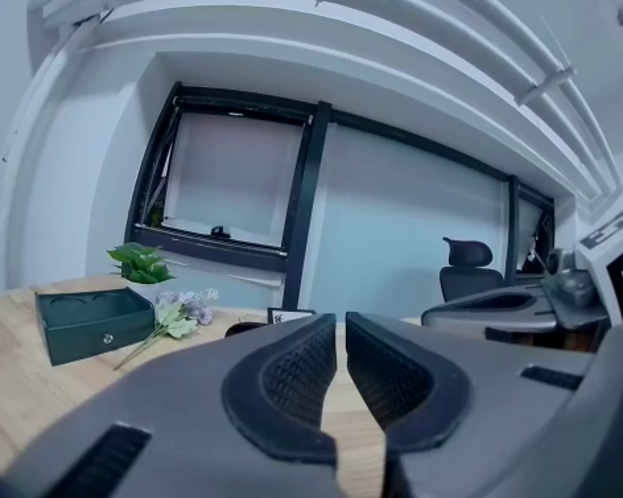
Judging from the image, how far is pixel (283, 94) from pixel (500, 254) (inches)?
81.1 inches.

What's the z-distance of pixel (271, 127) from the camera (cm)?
105.5 centimetres.

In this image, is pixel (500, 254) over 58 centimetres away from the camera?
Yes.

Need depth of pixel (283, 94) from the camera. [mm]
927 millimetres.

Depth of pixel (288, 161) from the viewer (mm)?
1110 millimetres.

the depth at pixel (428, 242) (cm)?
118.0 centimetres.

